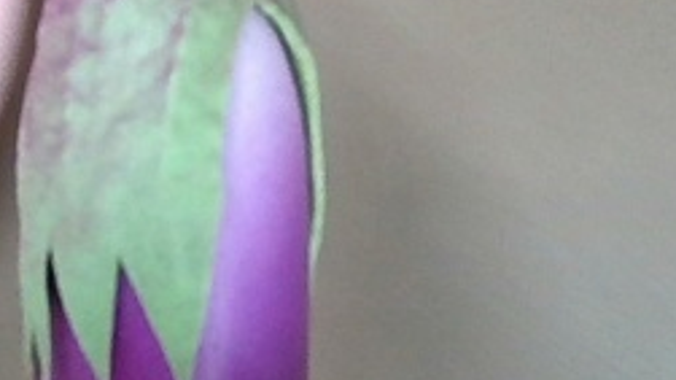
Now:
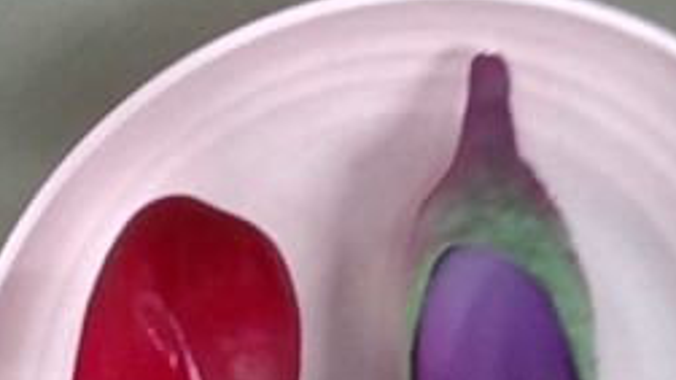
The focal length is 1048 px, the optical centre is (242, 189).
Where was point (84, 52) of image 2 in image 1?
out of view
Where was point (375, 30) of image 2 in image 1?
out of view
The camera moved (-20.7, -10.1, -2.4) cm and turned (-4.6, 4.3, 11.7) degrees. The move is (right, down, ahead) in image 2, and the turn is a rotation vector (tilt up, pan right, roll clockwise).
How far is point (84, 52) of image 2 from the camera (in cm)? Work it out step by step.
Match in image 1: out of view, so can't triangulate
Depth ≈ 22.3 cm
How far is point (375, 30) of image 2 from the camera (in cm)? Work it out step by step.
Match in image 1: out of view, so can't triangulate
Depth ≈ 21.2 cm
